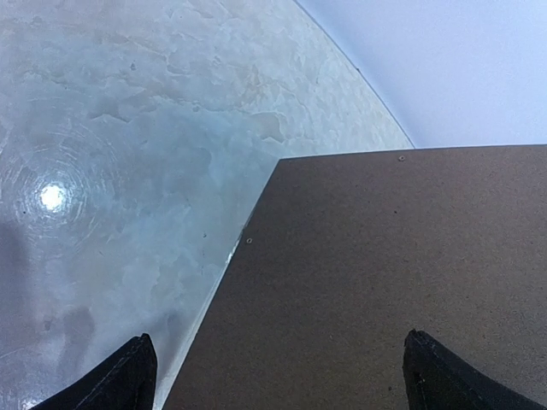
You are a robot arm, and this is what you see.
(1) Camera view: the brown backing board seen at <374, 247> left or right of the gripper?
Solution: right
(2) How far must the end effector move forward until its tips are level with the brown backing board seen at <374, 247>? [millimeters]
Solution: 83 millimeters
